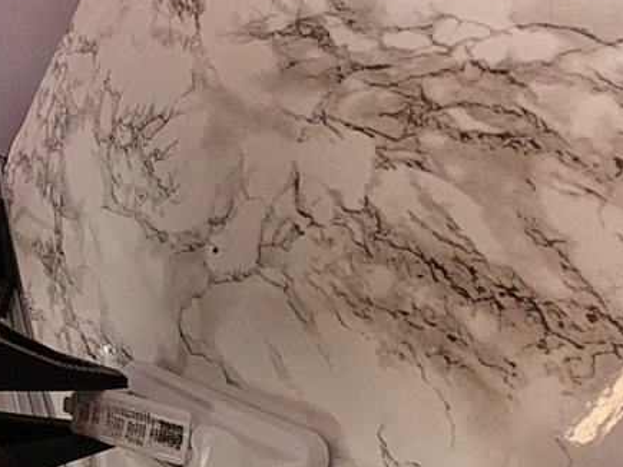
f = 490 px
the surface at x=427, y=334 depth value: 15.5 cm.
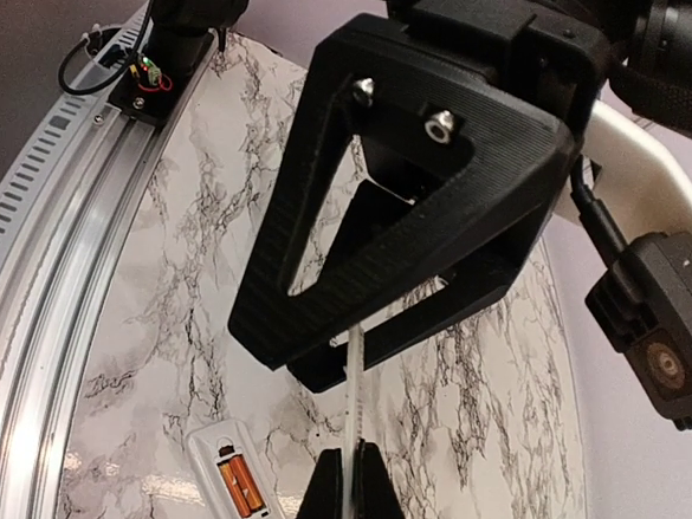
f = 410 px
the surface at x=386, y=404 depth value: 38.3 cm.
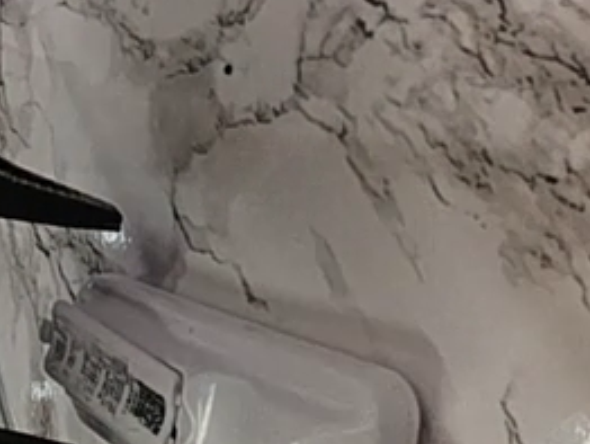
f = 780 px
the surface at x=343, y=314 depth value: 17.1 cm.
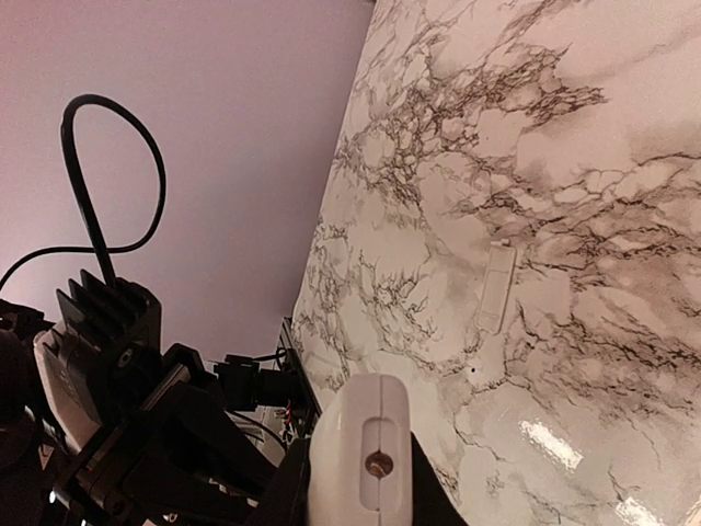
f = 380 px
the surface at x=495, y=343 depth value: 22.4 cm.
